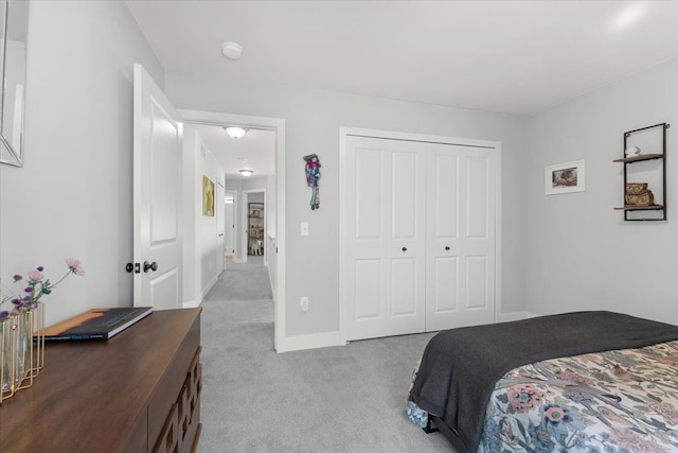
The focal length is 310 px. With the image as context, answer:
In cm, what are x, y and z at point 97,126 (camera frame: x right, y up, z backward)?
(-117, 48, -151)

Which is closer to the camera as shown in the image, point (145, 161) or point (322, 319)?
point (145, 161)

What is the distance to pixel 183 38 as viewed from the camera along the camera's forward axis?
2123mm

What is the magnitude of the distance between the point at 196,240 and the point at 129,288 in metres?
2.48

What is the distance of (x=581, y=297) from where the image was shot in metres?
3.02

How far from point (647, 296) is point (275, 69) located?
11.4 feet

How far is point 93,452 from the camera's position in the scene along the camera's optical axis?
0.55m

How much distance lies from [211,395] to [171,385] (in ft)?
4.03

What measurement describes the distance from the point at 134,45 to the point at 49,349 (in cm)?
181

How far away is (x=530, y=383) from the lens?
120cm

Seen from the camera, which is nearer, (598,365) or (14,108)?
(14,108)

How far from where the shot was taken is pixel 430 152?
326cm

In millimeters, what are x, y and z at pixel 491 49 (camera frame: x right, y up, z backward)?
(1088, 1266, -2232)

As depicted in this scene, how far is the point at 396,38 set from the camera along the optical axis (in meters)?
2.11

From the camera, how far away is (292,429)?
173cm

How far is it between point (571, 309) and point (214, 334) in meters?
3.58

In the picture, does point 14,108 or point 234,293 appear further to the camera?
point 234,293

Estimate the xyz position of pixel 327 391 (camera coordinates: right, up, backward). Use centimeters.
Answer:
(-8, -112, -211)

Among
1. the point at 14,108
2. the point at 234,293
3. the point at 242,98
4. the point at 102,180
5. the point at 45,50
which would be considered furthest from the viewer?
the point at 234,293

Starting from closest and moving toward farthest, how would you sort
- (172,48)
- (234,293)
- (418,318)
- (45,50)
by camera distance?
(45,50) → (172,48) → (418,318) → (234,293)

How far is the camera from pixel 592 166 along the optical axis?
9.50ft

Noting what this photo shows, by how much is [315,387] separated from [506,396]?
134 cm

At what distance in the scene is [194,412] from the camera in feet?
4.73
